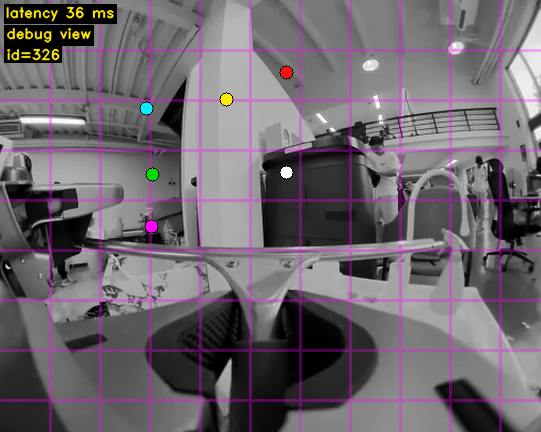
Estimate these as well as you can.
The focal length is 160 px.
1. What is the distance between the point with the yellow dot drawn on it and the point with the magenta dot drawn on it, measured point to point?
roughly 4.6 feet
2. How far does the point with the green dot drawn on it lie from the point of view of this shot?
roughly 10.5 feet
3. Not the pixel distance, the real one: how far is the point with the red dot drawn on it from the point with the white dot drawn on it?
roughly 19.4 feet
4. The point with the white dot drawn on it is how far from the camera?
roughly 2.5 feet
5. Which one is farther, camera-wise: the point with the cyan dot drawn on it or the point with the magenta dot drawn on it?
the point with the cyan dot drawn on it
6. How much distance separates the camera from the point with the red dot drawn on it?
roughly 14.3 feet
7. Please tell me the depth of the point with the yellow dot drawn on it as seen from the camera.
roughly 2.0 feet
